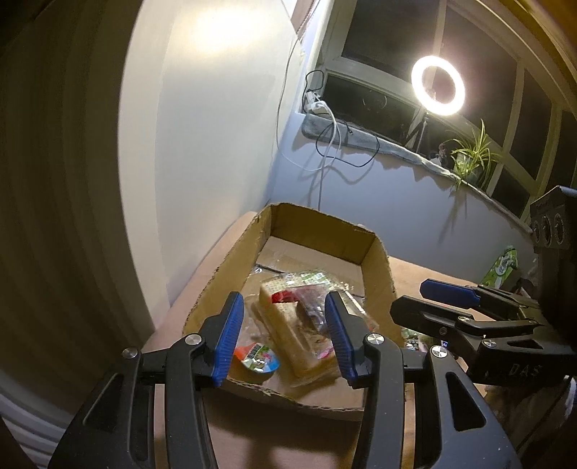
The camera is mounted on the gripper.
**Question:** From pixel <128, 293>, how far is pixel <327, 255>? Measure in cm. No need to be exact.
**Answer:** 28

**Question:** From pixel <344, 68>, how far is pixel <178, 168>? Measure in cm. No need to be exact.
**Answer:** 145

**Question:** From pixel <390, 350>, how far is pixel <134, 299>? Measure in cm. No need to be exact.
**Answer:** 18

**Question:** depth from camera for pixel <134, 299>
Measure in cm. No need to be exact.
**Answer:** 15

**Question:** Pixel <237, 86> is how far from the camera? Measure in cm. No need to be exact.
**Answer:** 22

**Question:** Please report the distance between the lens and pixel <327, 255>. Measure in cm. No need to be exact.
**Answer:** 34

